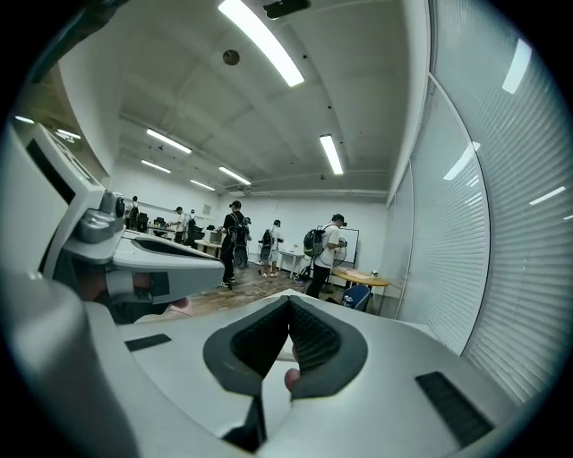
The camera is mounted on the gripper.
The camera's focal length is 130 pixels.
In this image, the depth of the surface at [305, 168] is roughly 14.7 ft.
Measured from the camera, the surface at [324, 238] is 7.0 ft away.
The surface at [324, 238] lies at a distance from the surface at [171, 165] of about 22.5 ft.
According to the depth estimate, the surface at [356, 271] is 8.0 ft from the camera.
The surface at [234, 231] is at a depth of 7.8 ft.
